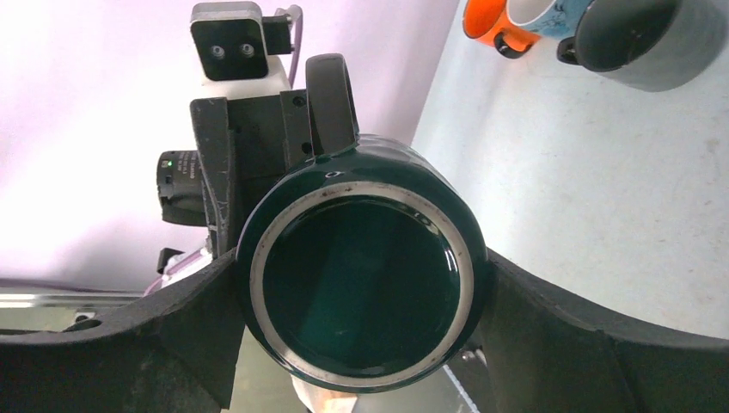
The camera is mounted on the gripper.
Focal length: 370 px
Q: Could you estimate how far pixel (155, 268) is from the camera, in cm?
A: 78.6 centimeters.
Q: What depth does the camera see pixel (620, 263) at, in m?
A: 0.384 meters.
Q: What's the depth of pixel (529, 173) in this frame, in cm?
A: 50.4 centimeters.
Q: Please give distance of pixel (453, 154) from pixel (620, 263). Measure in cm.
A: 33.5 centimeters.
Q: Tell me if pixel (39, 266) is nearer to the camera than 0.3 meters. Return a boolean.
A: False
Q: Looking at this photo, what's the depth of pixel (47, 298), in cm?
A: 71.6 centimeters.
